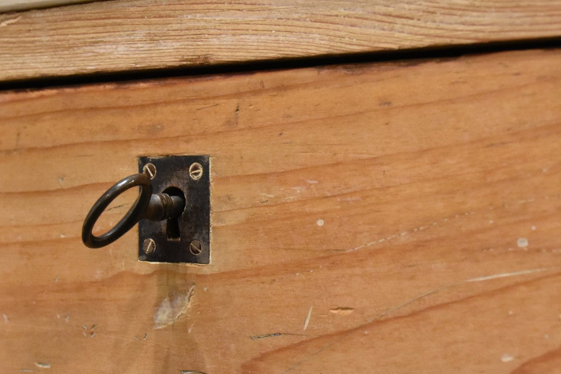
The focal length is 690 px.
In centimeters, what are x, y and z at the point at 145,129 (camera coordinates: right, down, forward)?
(-6, -3, 30)

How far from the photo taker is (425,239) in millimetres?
252

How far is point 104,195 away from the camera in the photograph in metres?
0.26

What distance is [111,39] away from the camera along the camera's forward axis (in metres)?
0.31

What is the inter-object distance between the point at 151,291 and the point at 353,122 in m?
0.12

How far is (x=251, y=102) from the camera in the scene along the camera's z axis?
281 mm

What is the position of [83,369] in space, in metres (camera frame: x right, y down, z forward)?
(-0.09, 0.08, 0.32)

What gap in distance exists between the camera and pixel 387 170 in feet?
0.84

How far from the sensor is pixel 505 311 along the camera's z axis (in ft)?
0.79

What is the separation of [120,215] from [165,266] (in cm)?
3

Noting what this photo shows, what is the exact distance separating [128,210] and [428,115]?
0.14 metres

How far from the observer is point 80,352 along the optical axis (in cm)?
32

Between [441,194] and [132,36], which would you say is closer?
[441,194]

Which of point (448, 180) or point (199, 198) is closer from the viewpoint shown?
point (448, 180)

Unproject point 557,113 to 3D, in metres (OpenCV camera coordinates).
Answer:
(0.09, -0.02, 0.23)

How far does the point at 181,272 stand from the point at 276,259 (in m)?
0.05

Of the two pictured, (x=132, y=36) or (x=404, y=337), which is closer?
(x=404, y=337)

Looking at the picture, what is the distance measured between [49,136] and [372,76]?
0.16 m

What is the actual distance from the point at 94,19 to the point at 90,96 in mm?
35

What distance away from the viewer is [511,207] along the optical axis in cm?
24

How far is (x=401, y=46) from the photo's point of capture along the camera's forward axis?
0.26 m
